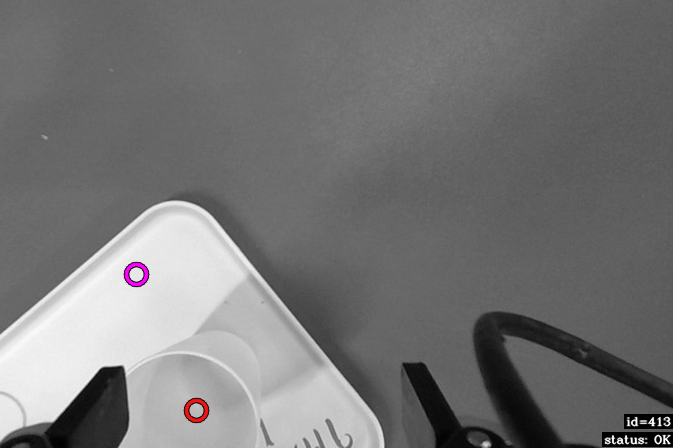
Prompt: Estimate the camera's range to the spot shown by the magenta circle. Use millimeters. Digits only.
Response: 308

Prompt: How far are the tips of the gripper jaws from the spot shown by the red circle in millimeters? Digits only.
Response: 165

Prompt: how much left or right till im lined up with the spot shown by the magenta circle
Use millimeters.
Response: 92 to the left

